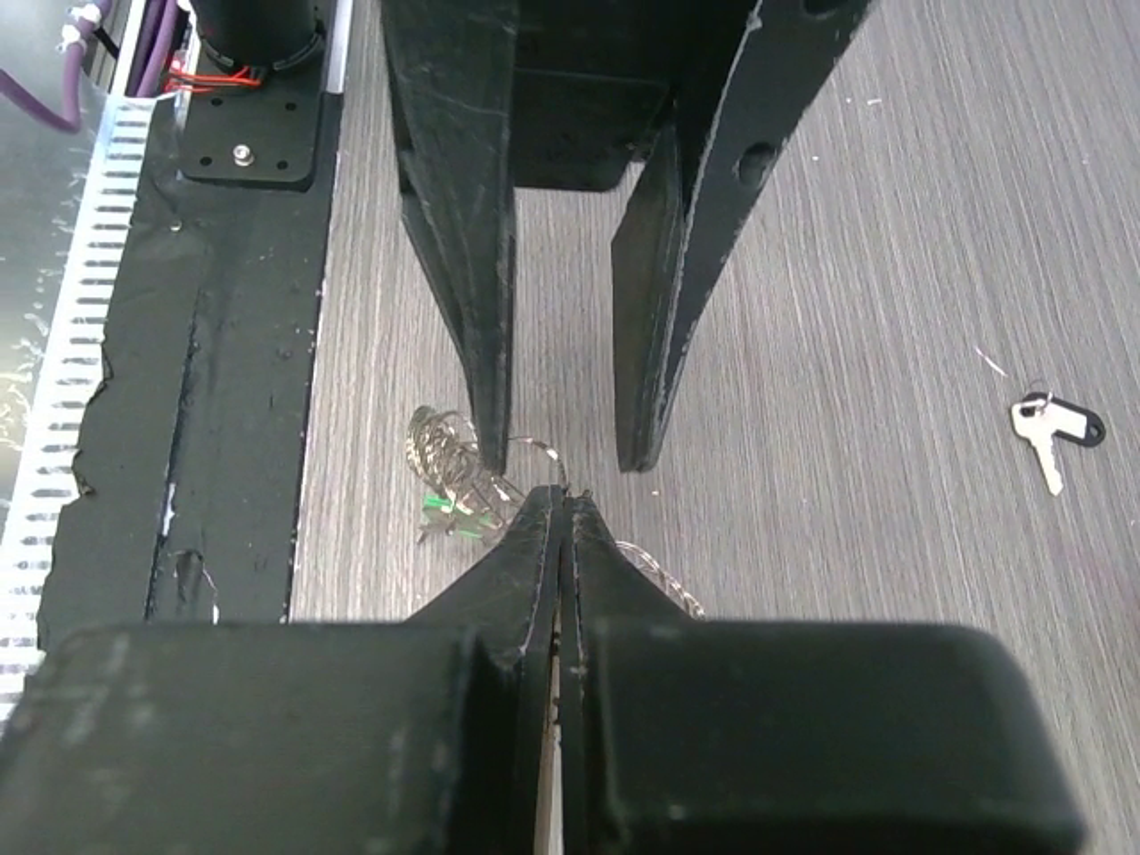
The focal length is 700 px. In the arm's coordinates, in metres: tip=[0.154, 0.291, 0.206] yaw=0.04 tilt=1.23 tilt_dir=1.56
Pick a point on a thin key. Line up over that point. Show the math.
Thin key: at (1035, 426)
Spot straight below the gripper: (515, 605)
Offset right in the picture ≈ 0.281 m
Offset up in the picture ≈ 0.099 m
Picture right, in the arm's axes = (cos(yaw), sin(yaw)) = (cos(0.04), sin(0.04)) = (0.999, 0.040)
Picture up, in the arm's axes = (-sin(yaw), cos(yaw)) = (-0.040, 0.999)
Move = offset right × picture right + offset up × picture up = 0.281 × (0.999, 0.040) + 0.099 × (-0.040, 0.999) = (0.277, 0.110) m
New position = tip + move = (0.154, 0.291) + (0.277, 0.110) = (0.431, 0.401) m
Distance to move = √(0.277² + 0.110²) = 0.298 m
Lined up already (within 0.02 m)? 0.298 ≥ 0.02, so no
